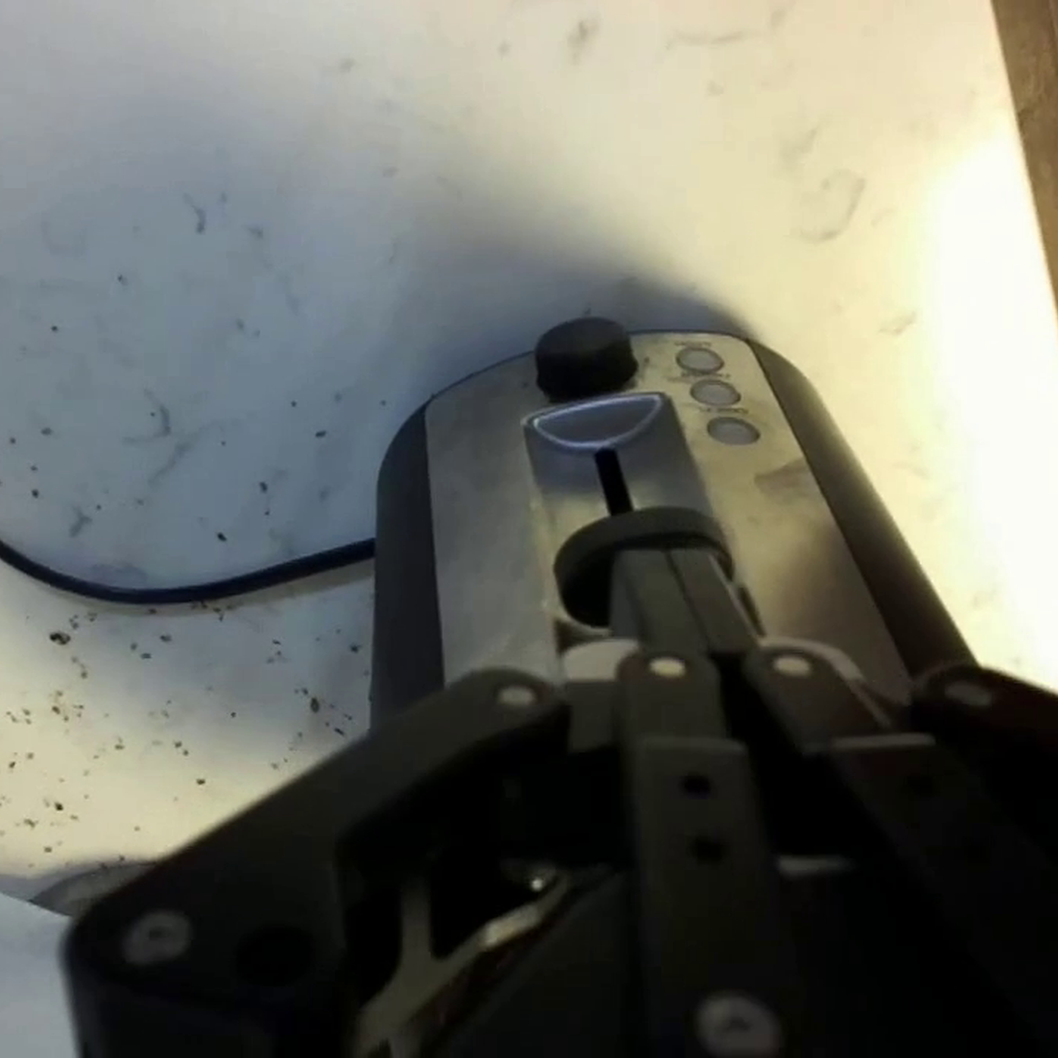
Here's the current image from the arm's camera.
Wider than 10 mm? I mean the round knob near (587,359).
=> yes
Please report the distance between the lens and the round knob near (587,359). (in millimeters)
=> 301 mm
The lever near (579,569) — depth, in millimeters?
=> 222 mm
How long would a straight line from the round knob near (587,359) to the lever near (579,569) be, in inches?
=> 3.9 in
